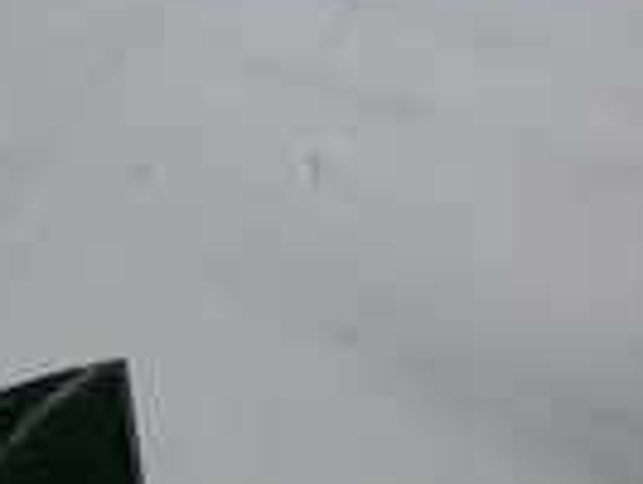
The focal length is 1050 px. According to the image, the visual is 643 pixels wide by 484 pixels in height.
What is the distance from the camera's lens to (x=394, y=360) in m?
0.288

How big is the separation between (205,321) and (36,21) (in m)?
0.148

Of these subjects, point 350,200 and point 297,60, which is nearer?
point 350,200

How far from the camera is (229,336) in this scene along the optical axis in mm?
311

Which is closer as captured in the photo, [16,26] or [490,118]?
[490,118]

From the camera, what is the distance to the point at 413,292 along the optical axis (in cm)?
29.7

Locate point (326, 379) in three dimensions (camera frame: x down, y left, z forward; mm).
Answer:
(38, -2, 293)

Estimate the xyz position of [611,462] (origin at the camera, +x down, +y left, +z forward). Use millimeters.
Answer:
(55, -72, 252)

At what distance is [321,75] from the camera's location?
34.8cm

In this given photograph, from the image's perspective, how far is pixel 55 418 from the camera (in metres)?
0.084

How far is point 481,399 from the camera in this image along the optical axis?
0.897 feet

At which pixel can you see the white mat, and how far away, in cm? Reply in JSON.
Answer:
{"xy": [306, 379], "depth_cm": 29.5}

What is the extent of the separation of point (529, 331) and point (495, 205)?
0.042 metres

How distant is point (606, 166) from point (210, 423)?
0.435ft

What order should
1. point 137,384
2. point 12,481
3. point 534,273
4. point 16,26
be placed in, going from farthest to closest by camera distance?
point 16,26, point 137,384, point 534,273, point 12,481

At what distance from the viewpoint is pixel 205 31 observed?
0.375m

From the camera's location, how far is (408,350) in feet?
0.945

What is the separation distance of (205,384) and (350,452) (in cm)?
5.0
